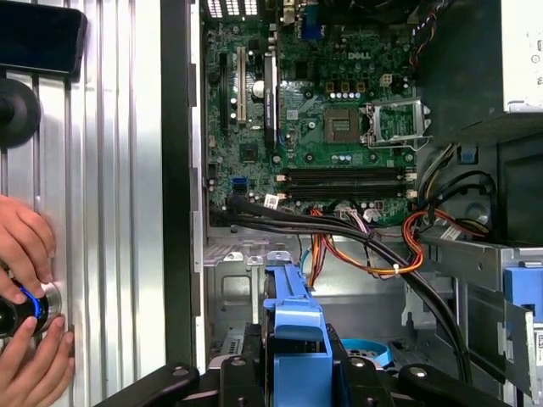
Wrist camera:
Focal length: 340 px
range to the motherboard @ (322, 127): 15.6 inches.
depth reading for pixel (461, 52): 12.1 inches.
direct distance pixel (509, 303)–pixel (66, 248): 18.0 inches.
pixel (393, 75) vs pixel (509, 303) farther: Pixel (393, 75).
